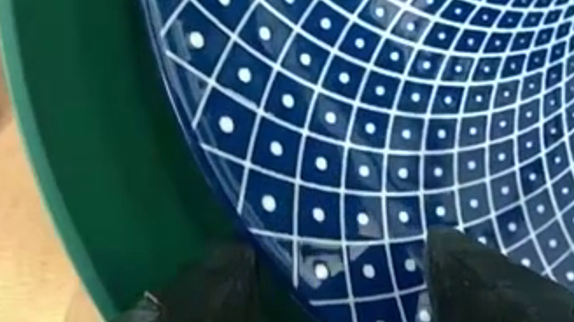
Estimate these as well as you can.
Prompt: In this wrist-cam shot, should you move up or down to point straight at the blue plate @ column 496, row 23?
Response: Up

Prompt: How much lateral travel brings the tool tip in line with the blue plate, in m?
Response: Right by 0.038 meters

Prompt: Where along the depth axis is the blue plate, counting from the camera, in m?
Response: 0.135 meters

